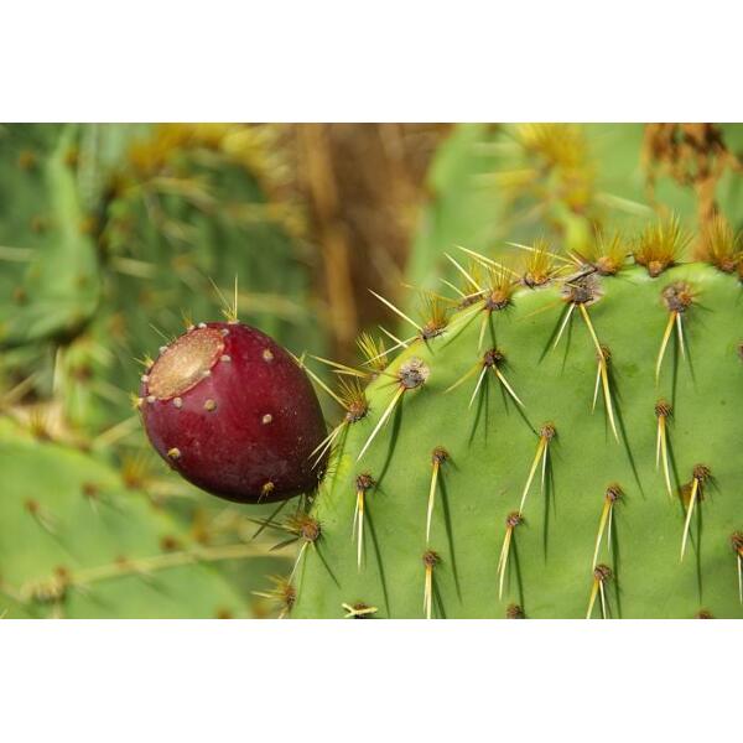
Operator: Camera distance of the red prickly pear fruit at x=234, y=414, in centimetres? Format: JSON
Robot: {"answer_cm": 45.1}
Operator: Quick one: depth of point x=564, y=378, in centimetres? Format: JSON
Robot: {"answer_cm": 46.0}
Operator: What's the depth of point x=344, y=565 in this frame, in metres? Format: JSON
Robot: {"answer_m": 0.474}
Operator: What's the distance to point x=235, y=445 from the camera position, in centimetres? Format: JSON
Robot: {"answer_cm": 45.5}
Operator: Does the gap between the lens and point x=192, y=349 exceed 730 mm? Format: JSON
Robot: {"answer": false}
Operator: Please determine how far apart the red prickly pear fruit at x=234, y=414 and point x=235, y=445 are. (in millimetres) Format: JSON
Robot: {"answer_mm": 9}
